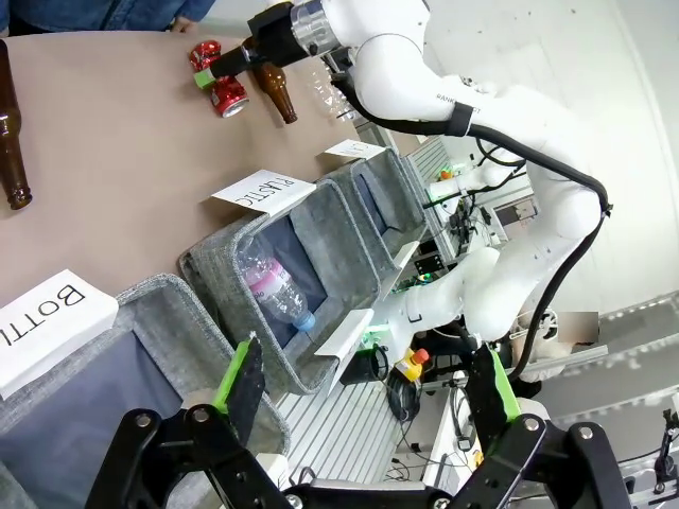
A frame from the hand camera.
The camera is separated from the spot at (579,48) by 78.2 in.
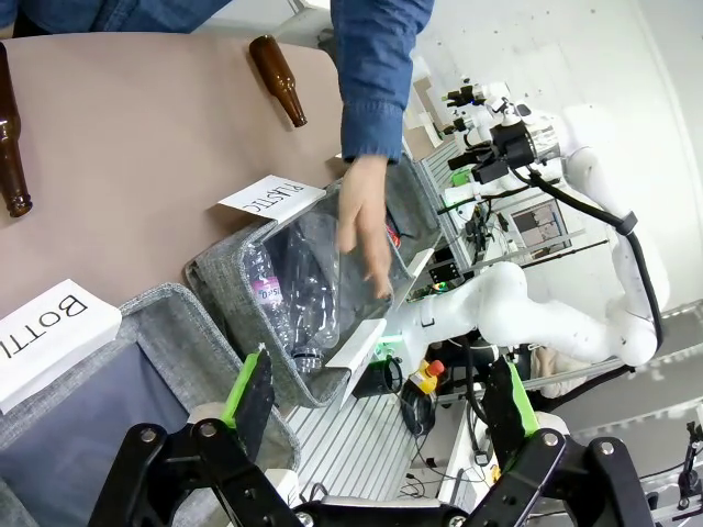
The camera is separated from the spot at (617,502) by 2.6 in.
